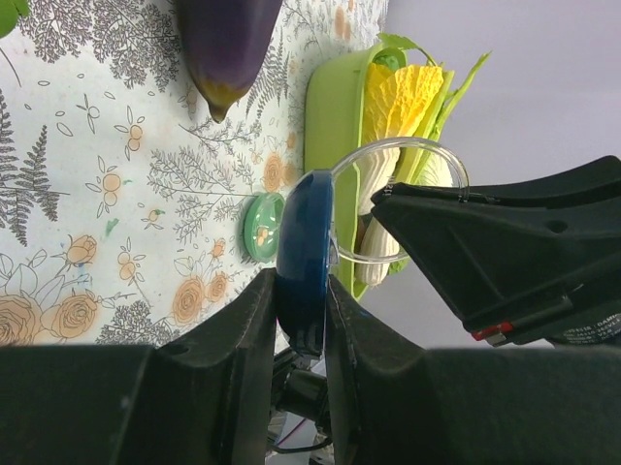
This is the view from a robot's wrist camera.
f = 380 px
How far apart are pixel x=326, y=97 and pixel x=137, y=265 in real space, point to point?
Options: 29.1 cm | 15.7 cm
29.1 cm
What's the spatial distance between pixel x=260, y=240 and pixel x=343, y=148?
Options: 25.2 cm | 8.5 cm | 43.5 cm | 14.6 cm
14.6 cm
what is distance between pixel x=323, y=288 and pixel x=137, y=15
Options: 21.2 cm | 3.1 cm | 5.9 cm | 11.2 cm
21.2 cm
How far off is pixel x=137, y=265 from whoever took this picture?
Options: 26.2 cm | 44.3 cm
26.2 cm
